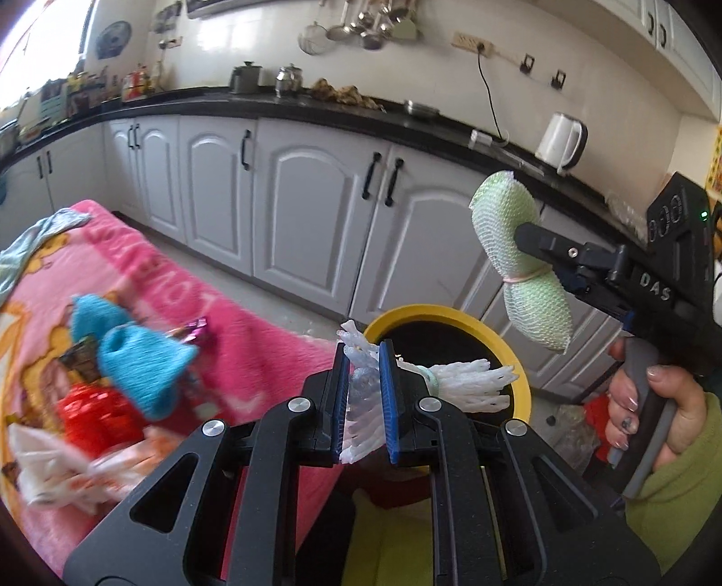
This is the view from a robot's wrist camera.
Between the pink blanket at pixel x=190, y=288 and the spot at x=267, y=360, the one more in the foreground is the spot at x=267, y=360.
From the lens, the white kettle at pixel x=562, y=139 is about 26.6 inches away.
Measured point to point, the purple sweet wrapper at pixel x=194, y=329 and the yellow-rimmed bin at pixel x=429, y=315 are 13.5 inches apart.
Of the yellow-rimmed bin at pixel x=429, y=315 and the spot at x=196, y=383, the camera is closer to the spot at x=196, y=383.
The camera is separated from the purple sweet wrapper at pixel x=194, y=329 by 9.6 inches.
